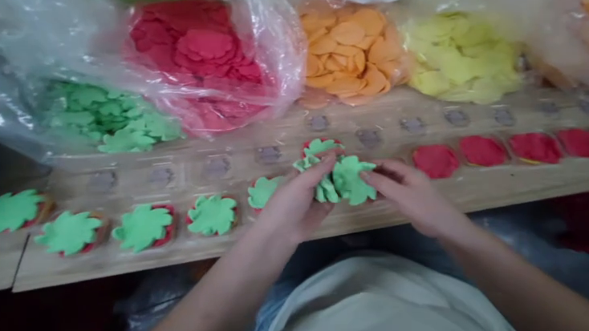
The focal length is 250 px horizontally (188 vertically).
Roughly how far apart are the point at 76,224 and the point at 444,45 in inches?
27.25

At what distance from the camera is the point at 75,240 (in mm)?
387

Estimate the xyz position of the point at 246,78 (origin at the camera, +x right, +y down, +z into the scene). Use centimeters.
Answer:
(-8.6, -20.0, 41.2)

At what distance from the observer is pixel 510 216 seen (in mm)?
1068

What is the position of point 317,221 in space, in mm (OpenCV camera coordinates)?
(25, 77, 298)

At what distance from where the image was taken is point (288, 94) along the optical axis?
1.128 ft

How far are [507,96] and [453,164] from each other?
219 millimetres

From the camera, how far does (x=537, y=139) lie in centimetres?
38.1

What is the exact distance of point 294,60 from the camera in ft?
1.069

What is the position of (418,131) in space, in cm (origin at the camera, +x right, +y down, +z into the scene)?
(21.7, -7.8, 42.0)

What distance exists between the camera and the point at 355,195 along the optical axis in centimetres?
32.2

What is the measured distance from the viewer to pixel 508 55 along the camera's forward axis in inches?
14.67

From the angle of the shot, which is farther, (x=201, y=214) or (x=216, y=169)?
(x=216, y=169)

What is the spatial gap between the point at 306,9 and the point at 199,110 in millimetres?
283

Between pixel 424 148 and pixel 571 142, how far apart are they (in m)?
0.249

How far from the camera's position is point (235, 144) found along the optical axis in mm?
412

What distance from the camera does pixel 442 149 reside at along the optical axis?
0.379 meters

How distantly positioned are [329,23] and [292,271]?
1.966 feet

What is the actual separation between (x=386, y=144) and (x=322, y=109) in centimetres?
13.9
